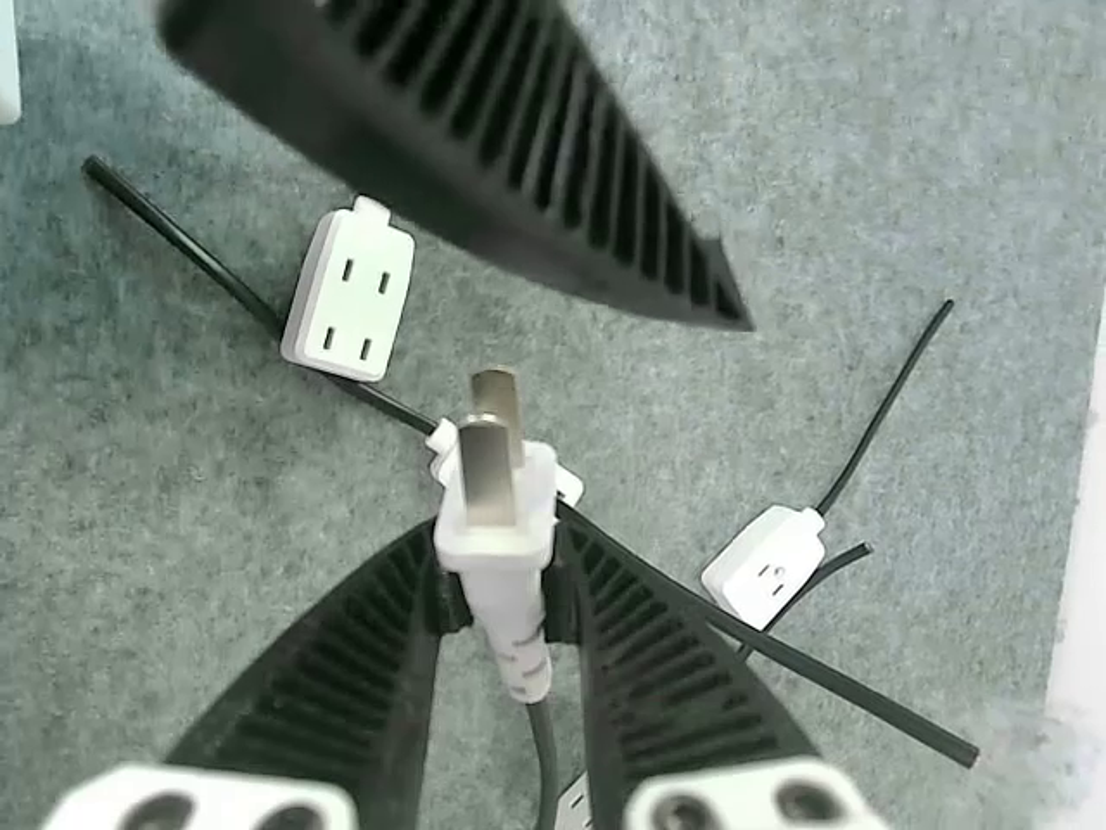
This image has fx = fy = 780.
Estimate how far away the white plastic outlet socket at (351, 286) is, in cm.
23.1
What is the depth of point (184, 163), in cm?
23.7
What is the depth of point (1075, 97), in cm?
39.8
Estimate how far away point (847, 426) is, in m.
0.36
